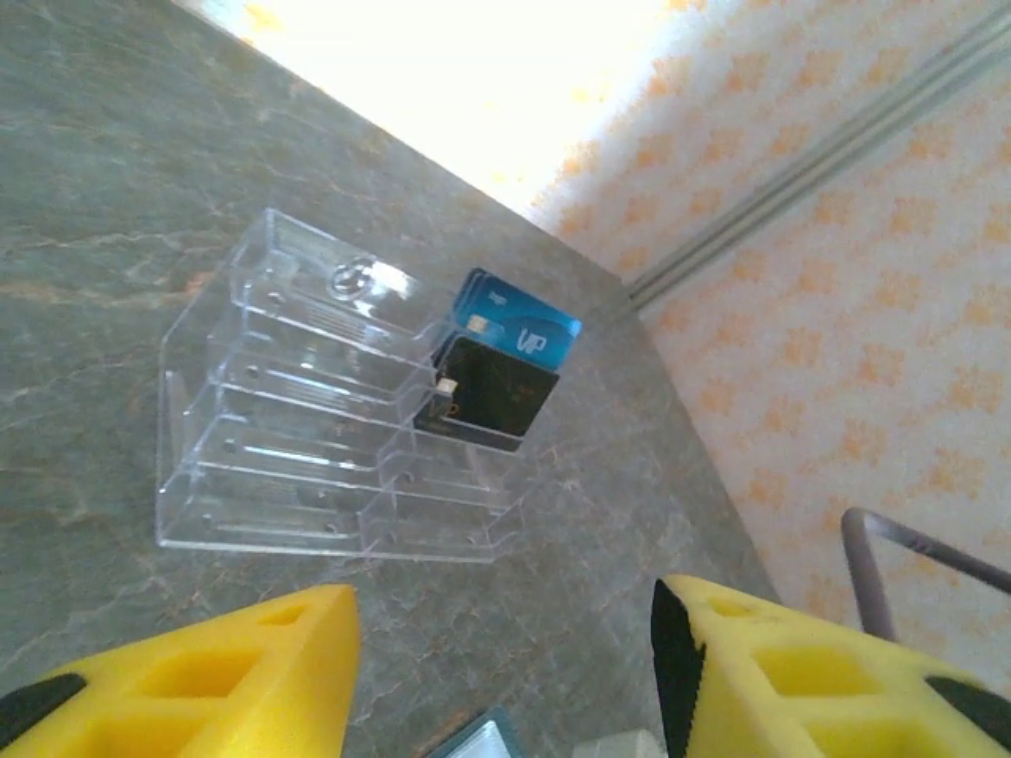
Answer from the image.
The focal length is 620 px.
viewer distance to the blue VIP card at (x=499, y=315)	13.2 in
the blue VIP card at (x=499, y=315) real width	1.3 in
